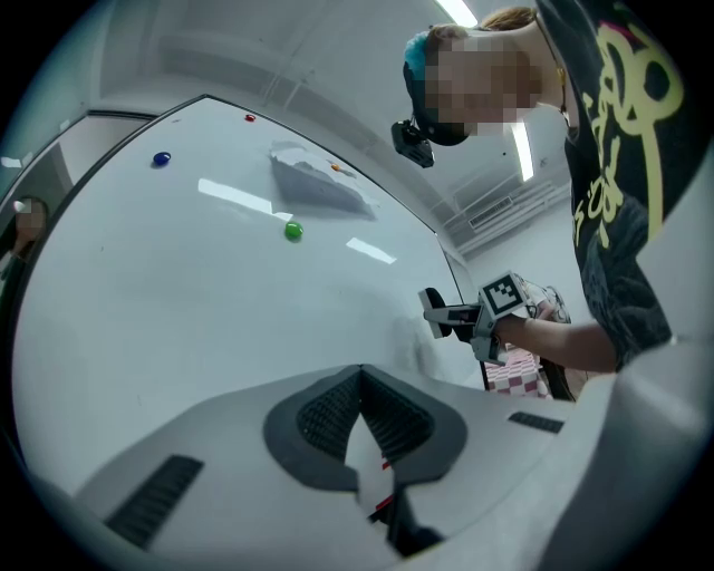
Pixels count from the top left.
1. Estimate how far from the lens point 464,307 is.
About 11.2 in.
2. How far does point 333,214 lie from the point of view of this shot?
About 13.0 in.
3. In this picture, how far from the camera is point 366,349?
About 10.0 in.
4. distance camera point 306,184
About 12.2 in.
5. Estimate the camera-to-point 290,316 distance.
About 7.7 in.
